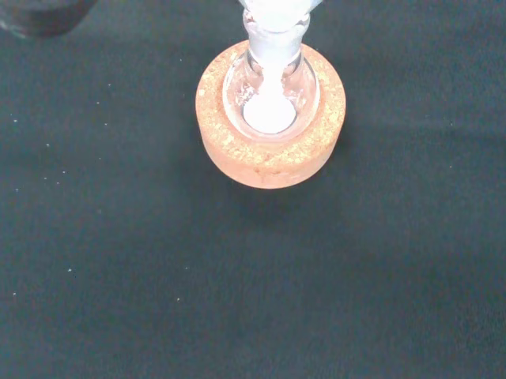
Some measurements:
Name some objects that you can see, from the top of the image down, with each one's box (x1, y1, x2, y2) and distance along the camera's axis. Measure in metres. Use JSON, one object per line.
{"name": "glass flask", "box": [222, 0, 321, 142], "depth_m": 0.238}
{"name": "cork ring stand", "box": [196, 41, 346, 189], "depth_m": 0.240}

